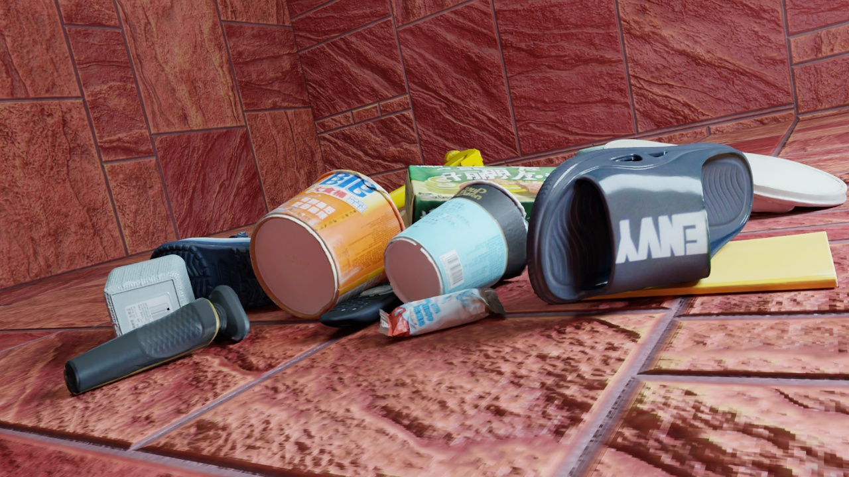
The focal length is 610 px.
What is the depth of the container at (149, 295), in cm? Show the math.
Endpoints: (106, 305), (189, 279)
Actual span: about 10.0 cm
Span in pixels = sqrt((189 - 106)^2 + (305 - 279)^2) = 87 px
Depth = focal length * actual span / span in pixels = 610 * 10.0 / 87 = 70.1 cm
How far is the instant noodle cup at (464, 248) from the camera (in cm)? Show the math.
Endpoints: (384, 250), (526, 250)
Actual span: about 13.8 cm
Span in pixels = 526 - 384 = 142 px
Depth = focal length * actual span / span in pixels = 610 * 13.8 / 142 = 59.3 cm
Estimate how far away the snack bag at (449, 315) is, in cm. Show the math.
Endpoints: (379, 327), (499, 300)
Actual span: about 10.3 cm
Span in pixels = sqrt((499 - 379)^2 + (327 - 300)^2) = 123 px
Depth = focal length * actual span / span in pixels = 610 * 10.3 / 123 = 51.1 cm
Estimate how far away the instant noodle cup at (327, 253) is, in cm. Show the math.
Endpoints: (263, 289), (392, 199)
Actual span: about 17.3 cm
Span in pixels = sqrt((392 - 263)^2 + (289 - 199)^2) = 157 px
Depth = focal length * actual span / span in pixels = 610 * 17.3 / 157 = 67.2 cm
